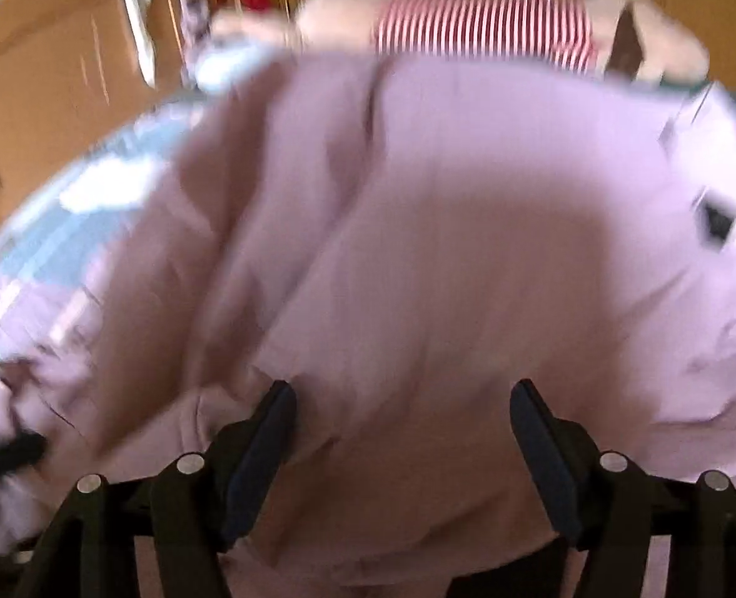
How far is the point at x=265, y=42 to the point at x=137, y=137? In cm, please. They're about 39.6 centimeters apart.
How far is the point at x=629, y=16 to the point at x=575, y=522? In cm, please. They're about 94.1 centimeters apart.
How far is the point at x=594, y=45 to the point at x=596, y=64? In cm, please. They're about 4.8 centimeters apart.
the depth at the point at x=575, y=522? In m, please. It's about 0.060 meters away.
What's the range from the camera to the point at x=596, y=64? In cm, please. The depth is 59.4 centimeters.
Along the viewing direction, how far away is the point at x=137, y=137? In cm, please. That's 62.8 centimeters.
